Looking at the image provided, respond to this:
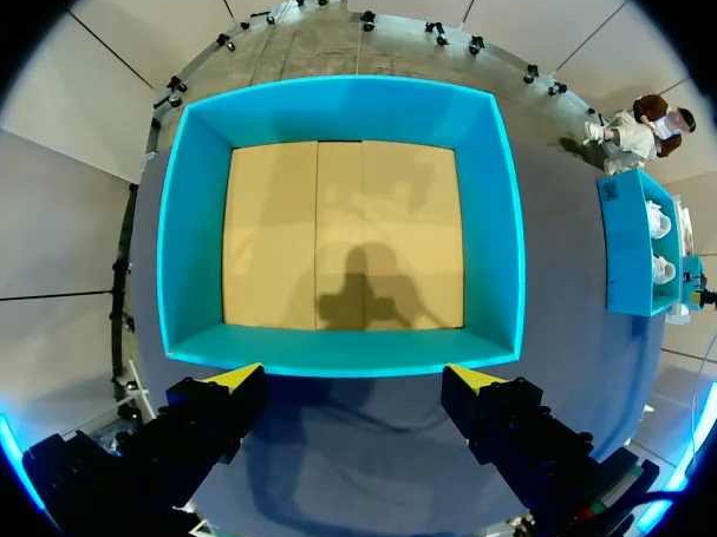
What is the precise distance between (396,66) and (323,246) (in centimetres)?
150.7

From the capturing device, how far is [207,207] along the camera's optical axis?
0.29 meters

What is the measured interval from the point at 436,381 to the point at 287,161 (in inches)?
15.88

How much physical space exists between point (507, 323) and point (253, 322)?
330mm

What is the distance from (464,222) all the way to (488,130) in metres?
0.14

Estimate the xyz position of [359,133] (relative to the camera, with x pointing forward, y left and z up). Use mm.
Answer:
(325, -2, 195)

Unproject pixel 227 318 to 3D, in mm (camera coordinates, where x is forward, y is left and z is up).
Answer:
(335, 198, -74)

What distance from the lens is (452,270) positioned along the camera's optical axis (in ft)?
1.12

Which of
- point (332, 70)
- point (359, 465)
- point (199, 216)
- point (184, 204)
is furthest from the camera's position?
point (332, 70)

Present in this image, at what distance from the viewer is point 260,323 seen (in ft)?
1.10

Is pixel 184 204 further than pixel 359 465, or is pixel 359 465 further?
pixel 359 465

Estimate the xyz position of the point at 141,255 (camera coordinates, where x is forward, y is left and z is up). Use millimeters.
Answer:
(336, 407, 27)

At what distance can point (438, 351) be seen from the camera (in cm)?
24.2

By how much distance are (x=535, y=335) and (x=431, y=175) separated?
1.068ft

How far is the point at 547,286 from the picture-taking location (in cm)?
34.8

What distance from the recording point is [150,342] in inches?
13.09

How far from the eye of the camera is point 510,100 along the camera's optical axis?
1159 millimetres

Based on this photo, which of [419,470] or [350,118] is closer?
[350,118]

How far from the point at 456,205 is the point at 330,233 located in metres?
0.19

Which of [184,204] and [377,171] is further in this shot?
[377,171]

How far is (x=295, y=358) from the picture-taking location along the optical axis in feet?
0.74

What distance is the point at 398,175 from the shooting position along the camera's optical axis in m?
0.34

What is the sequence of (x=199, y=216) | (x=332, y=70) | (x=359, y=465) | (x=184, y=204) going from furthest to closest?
(x=332, y=70) → (x=359, y=465) → (x=199, y=216) → (x=184, y=204)
